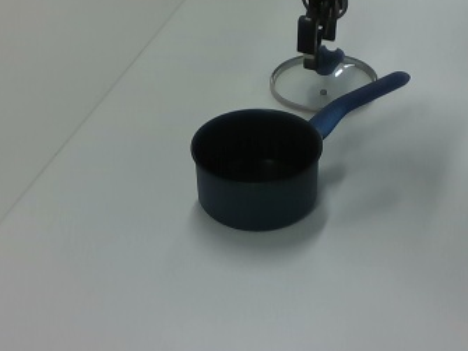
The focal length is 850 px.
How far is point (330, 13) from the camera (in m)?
1.25
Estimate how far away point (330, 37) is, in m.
1.36
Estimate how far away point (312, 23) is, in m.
1.22
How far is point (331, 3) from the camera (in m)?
1.27
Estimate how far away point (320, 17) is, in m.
1.24
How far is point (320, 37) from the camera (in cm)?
126.2
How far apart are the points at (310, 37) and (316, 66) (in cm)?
7.2
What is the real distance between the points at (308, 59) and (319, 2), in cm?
9.5
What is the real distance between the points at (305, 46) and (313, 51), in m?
0.01
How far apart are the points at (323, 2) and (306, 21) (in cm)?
3.8
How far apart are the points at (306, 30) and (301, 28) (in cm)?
0.8
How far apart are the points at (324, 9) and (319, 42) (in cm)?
5.0
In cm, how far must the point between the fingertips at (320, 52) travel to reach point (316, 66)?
4.7
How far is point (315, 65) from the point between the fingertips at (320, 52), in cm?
4.9
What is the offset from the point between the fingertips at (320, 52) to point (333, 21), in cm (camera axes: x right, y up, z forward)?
2.0, 4.8, 0.1
